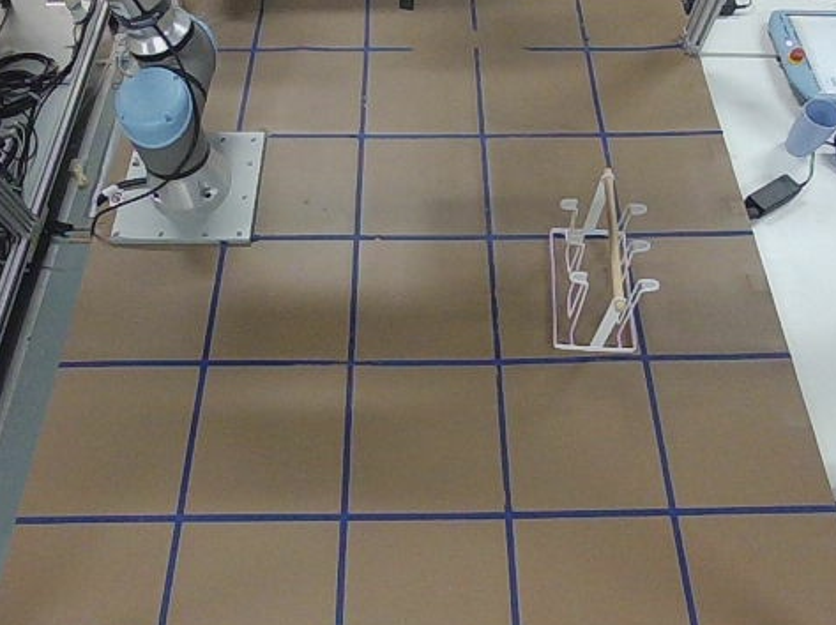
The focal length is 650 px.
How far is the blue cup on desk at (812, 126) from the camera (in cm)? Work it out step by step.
True size: about 13.0 cm
Endpoints: (790, 152), (834, 101)
Apparent size = sqrt((834 - 790)^2 + (152 - 101)^2) = 67 px
Depth = focal length * true size / apparent size = 650 * 13.0 / 67 = 126.1 cm
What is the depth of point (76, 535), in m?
0.93
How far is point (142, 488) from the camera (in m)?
0.97
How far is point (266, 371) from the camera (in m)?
1.05
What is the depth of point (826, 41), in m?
1.50
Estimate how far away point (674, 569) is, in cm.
90.6
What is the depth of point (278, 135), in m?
1.30
